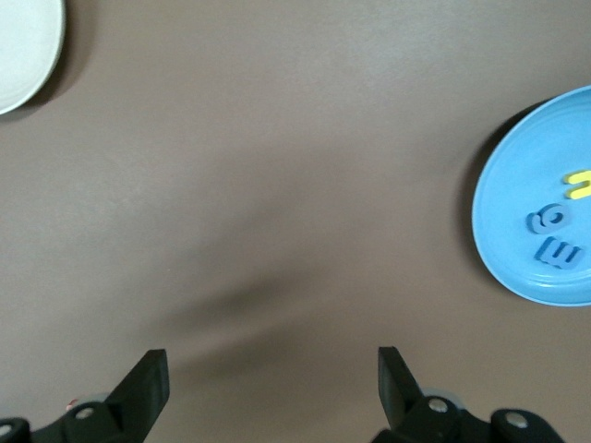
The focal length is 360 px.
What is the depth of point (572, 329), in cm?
36.8
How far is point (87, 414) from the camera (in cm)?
10.2
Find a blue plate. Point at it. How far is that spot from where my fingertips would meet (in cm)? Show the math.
Where the fingertips would meet: at (273, 353), depth: about 16.4 cm
Blue plate: at (530, 211), depth: about 33.0 cm
Ahead = object depth - fingertip depth = 33.0 - 16.4 = 16.6 cm
Right of the fingertips: about 22.8 cm
Down from the fingertips: about -7.0 cm
Total distance = sqrt(ahead^2 + right^2 + down^2) = sqrt(16.6^2 + 22.8^2 + (-7.0)^2) = 29.1 cm
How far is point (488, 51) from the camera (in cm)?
29.6
